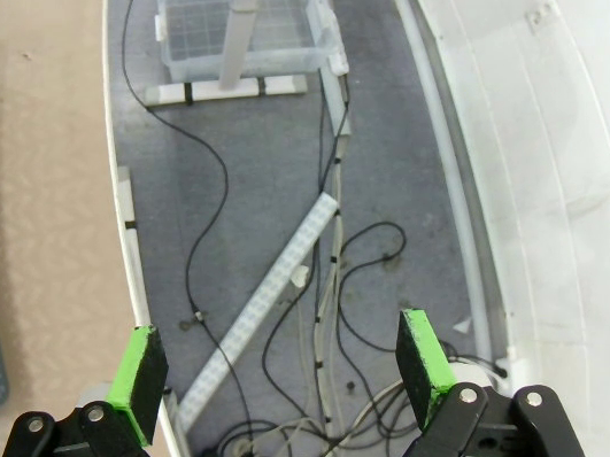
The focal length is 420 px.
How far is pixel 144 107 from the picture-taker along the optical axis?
1.180 metres

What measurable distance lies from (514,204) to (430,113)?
1.503 ft

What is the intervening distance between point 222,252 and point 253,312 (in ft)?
0.641

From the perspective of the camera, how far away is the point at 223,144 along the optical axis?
4.013ft

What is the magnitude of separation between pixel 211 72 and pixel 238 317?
0.718m

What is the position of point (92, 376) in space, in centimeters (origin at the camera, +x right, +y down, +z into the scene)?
(-15.4, 10.8, 26.5)

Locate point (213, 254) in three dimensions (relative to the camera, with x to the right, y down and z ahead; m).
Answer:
(-0.262, 0.074, 1.176)

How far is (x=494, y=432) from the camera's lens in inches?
3.30

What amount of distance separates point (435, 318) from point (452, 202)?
0.398 meters

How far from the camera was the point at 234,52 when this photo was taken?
99.4 centimetres

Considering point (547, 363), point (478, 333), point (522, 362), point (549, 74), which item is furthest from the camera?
point (478, 333)

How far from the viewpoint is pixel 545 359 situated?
3.611 ft

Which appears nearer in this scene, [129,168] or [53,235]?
[53,235]

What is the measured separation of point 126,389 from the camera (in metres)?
0.101

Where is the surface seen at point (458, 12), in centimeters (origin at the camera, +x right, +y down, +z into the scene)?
(52.4, -73.1, 122.0)

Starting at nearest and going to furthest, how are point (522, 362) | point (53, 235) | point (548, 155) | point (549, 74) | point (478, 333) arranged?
point (53, 235)
point (549, 74)
point (548, 155)
point (522, 362)
point (478, 333)

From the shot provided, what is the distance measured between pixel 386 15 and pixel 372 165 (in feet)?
2.073

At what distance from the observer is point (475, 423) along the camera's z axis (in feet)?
0.264

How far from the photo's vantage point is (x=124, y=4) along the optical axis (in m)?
1.204

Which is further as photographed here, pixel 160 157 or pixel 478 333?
pixel 478 333

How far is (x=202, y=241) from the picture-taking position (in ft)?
3.848

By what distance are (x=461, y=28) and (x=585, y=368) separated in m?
1.137
